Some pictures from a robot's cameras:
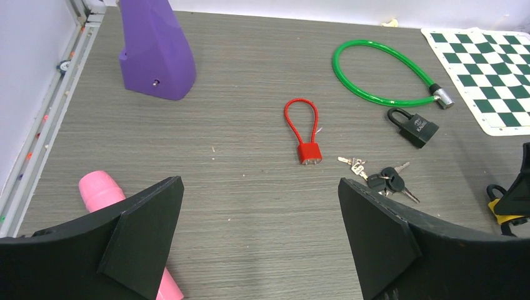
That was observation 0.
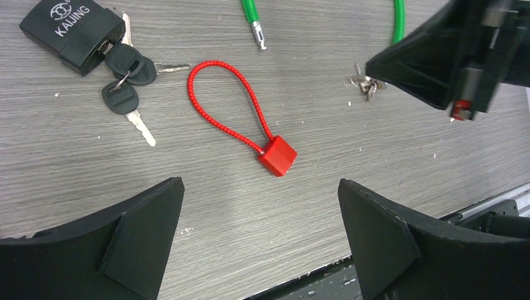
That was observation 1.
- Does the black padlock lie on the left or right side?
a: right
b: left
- b
